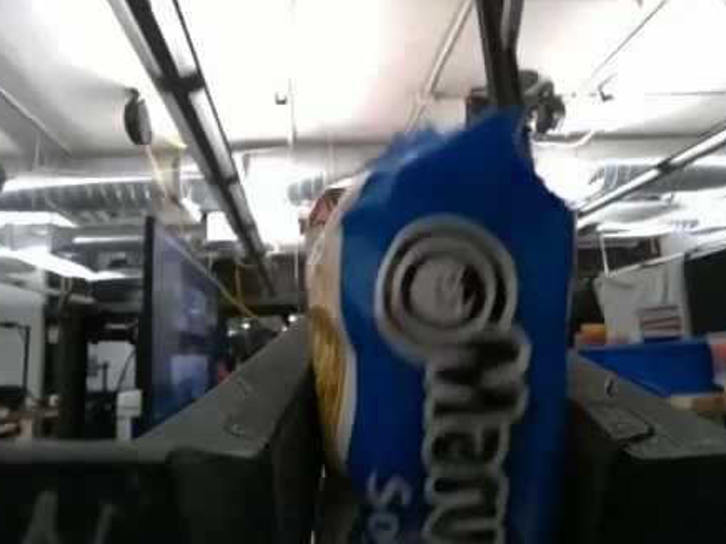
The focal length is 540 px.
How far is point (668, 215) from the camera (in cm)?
512.1
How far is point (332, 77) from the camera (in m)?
3.722
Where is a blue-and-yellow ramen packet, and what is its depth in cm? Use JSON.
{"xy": [442, 262], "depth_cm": 6.7}
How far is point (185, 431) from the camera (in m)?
0.061
